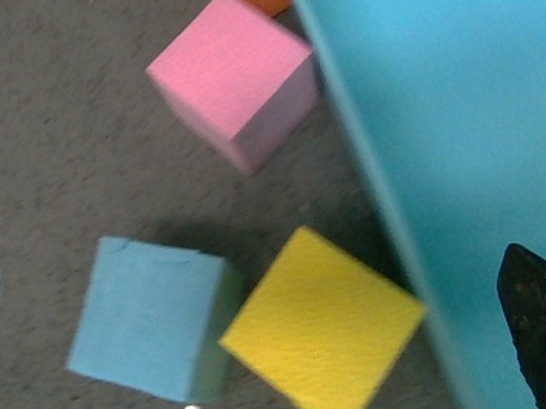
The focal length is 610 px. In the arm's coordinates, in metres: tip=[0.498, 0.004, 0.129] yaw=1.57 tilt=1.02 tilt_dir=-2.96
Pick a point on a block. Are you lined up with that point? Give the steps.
Block: at (323, 329)
Spot straight below the gripper: (314, 360)
Gap right in the picture ~ 0.005 m
Gap up in the picture ~ 0.012 m
Picture right, in the arm's axes = (cos(yaw), sin(yaw)) = (cos(1.57), sin(1.57)) = (0.001, 1.000)
Picture up, in the arm's axes = (-sin(yaw), cos(yaw)) = (-1.000, 0.001)
Move = gap right * picture right + gap up * picture up = 0.005 * (0.001, 1.000) + 0.012 * (-1.000, 0.001) = (-0.012, 0.005) m
Goal = tip + move = (0.498, 0.004) + (-0.012, 0.005) = (0.486, 0.009) m
Length of the move = sqrt((-0.012)**2 + 0.005**2) = 0.013 m
Lined up (within 0.02 m)? 0.013 < 0.02, so yes
